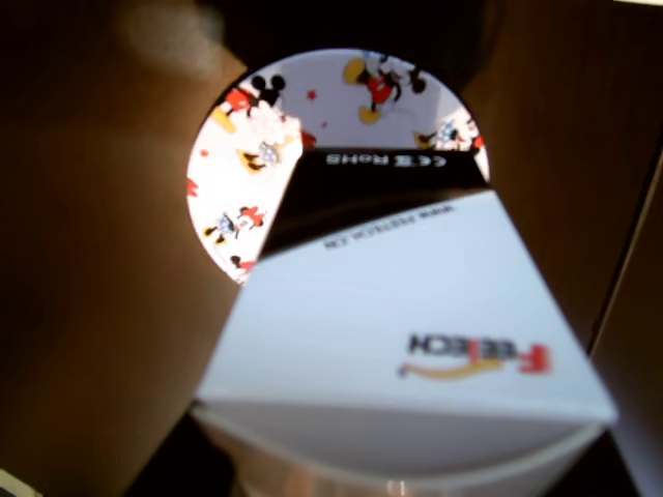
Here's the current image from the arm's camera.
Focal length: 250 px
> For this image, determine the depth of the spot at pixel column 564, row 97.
0.107 metres.
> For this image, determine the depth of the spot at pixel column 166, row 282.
0.141 metres.
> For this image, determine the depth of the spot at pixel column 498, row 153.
0.115 metres.
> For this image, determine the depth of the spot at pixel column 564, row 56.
0.101 metres.
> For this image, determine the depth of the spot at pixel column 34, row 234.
0.128 metres.
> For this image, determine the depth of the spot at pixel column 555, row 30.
0.097 metres.
